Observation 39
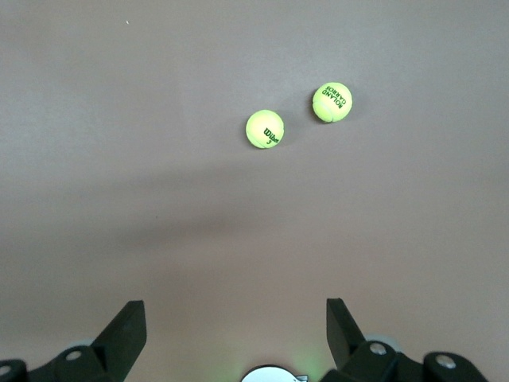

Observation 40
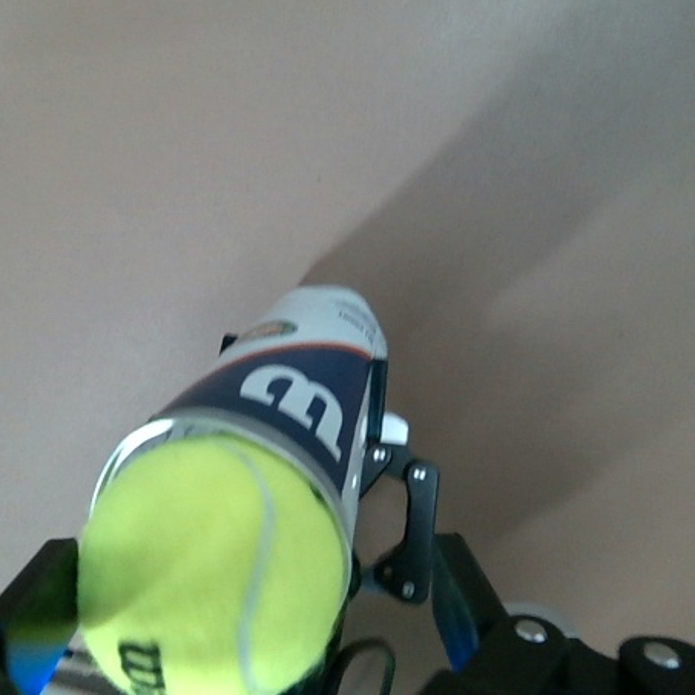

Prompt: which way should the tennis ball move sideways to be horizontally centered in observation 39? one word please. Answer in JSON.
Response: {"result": "left"}

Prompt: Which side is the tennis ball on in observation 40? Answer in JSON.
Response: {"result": "left"}

